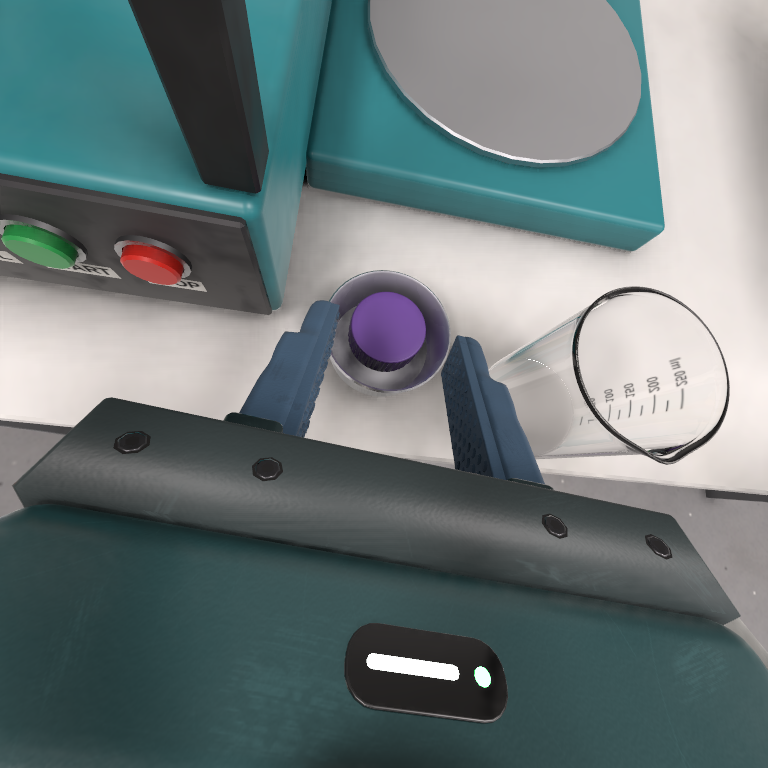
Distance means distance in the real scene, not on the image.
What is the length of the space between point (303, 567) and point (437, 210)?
25.7cm

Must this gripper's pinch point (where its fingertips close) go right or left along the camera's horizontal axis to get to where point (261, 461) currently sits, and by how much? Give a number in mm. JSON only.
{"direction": "left", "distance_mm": 24}

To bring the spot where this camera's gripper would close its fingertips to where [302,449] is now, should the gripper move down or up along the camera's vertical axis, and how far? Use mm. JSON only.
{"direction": "down", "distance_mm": 29}

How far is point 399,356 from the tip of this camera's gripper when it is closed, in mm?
55

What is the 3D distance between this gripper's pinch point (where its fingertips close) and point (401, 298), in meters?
0.071

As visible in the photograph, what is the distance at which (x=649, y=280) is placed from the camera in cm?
28.0

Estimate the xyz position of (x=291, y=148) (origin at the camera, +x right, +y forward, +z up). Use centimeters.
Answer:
(-4.4, 17.5, 11.3)

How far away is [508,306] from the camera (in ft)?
0.833

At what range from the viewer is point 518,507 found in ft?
0.216

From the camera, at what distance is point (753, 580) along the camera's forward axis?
3.850ft

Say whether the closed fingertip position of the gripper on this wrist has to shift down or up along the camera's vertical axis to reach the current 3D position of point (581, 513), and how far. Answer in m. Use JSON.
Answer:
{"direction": "down", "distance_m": 0.042}

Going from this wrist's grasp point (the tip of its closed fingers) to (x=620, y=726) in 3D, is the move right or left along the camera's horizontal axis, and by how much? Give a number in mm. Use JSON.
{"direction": "right", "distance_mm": 24}

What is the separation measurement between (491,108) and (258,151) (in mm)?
199

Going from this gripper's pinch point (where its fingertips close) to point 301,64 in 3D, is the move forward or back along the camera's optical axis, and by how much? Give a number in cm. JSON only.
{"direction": "forward", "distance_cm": 2.2}

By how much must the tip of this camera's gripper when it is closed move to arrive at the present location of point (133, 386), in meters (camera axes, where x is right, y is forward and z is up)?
(-0.142, 0.050, -0.019)

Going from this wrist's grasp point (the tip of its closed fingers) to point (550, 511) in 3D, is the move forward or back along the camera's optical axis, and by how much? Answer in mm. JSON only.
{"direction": "back", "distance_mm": 84}

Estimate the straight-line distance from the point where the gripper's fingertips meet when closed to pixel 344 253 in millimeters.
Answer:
117

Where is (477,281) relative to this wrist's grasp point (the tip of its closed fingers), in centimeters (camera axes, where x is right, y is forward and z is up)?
(6.1, 10.2, 5.3)

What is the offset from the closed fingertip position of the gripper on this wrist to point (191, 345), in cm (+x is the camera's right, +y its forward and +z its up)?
(-11.5, 6.0, 0.4)
